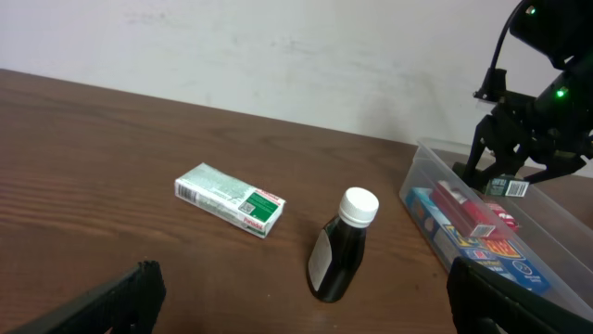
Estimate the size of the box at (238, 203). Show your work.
True size ≈ 12.3 cm
Edges: (181, 177), (276, 220)
Size in the image = √((276 − 181)² + (220 − 177)²) = 104 px
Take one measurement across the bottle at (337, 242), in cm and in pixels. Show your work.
True size ≈ 4.2 cm
Edges: (319, 235), (362, 253)
Size in the image = √((362 − 319)² + (253 − 235)²) = 47 px
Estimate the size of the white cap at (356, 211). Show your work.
True size ≈ 3.3 cm
Edges: (349, 225), (367, 190)
Size in the image = √((367 − 349)² + (225 − 190)²) = 39 px
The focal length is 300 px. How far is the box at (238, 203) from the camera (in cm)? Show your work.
Depth = focal length × true size / size in the image = 300 × 12.3 / 104 = 35.5 cm
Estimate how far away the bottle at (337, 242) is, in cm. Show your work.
Depth = focal length × true size / size in the image = 300 × 4.2 / 47 = 26.8 cm
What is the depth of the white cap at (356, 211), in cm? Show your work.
Depth = focal length × true size / size in the image = 300 × 3.3 / 39 = 25.4 cm
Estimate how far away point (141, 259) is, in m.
0.28
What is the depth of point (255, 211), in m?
0.33
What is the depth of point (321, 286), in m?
0.28
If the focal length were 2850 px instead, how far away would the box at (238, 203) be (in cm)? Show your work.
Depth = focal length × true size / size in the image = 2850 × 12.3 / 104 = 337.1 cm
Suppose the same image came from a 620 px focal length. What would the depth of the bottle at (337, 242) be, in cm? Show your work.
Depth = focal length × true size / size in the image = 620 × 4.2 / 47 = 55.4 cm
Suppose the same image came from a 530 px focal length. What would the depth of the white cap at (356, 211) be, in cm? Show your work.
Depth = focal length × true size / size in the image = 530 × 3.3 / 39 = 44.8 cm
